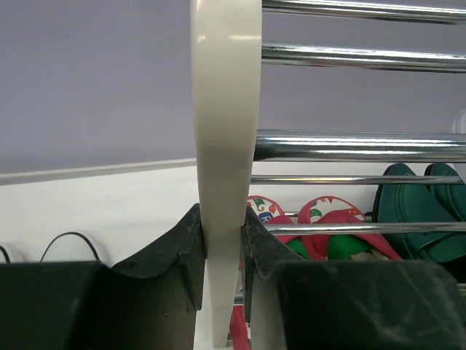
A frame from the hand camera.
Moving straight along its axis, the tool tip reaches the level of the black-white sneaker near x=70, y=246 after 9.0 cm.
The approach-axis offset between the TCP and the flip-flop near x=398, y=203 is 14.1 cm.
Aligning the TCP with the flip-flop near x=398, y=203 requires a shift to the right.
